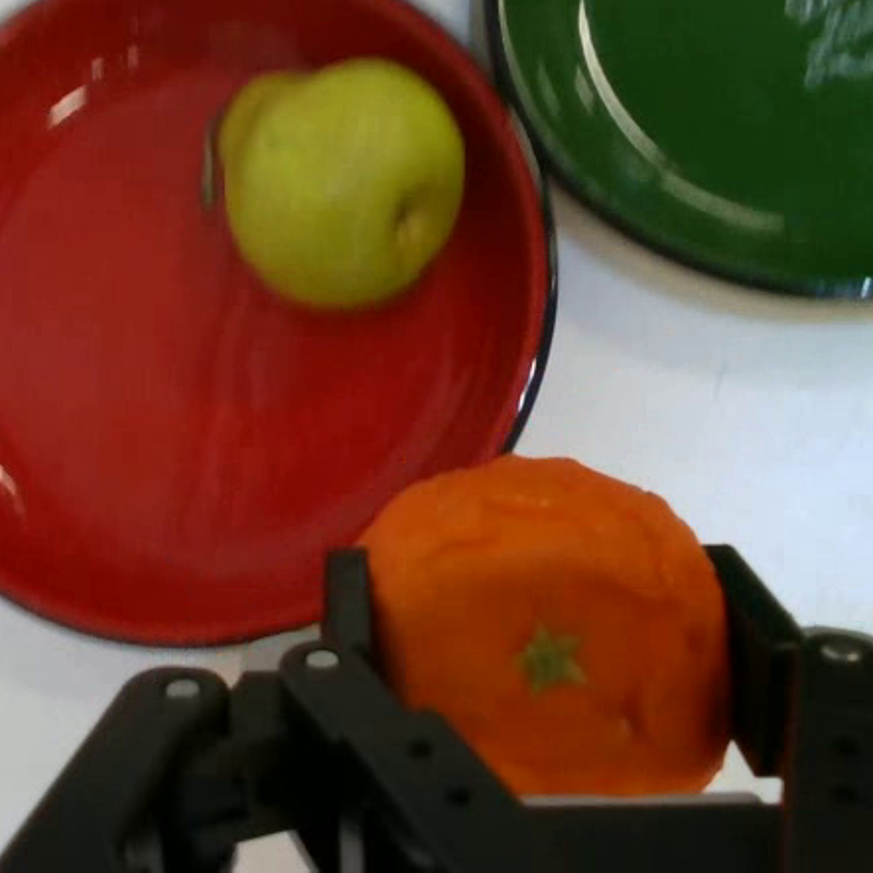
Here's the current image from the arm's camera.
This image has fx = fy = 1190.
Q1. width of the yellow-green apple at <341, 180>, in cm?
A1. 7.8 cm.

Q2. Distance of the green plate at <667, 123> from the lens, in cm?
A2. 40.7 cm.

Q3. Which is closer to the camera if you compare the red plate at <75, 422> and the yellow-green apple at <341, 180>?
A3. The yellow-green apple.

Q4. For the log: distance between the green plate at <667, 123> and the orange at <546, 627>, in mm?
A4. 296 mm.

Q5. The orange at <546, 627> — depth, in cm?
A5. 15.3 cm.

